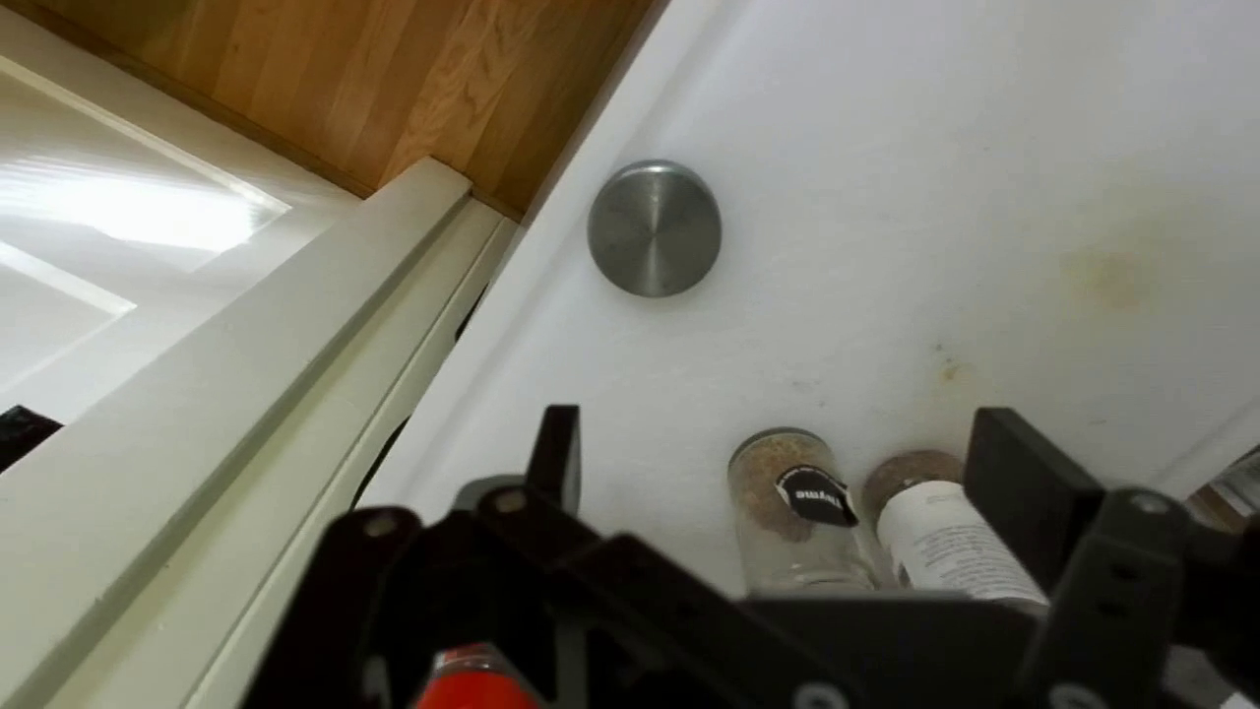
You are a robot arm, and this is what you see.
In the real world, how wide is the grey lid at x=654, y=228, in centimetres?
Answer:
About 4.3 cm.
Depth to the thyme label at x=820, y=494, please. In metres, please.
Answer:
About 0.239 m.
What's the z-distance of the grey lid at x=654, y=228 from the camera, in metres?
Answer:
About 0.232 m.
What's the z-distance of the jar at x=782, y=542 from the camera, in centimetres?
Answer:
About 21.2 cm.
